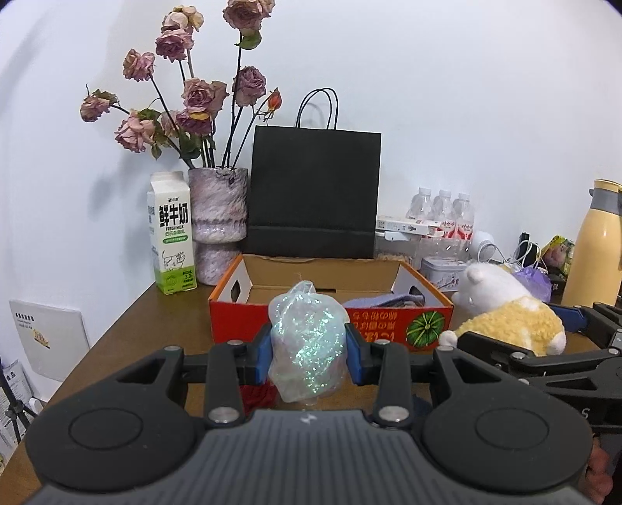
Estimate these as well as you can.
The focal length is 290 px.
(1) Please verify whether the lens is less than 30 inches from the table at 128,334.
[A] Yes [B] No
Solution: [A]
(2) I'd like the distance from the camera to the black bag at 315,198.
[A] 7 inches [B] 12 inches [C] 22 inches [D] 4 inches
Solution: [C]
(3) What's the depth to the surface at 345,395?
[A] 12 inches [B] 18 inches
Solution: [A]
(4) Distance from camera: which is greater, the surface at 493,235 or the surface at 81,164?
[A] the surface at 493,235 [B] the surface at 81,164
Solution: [A]
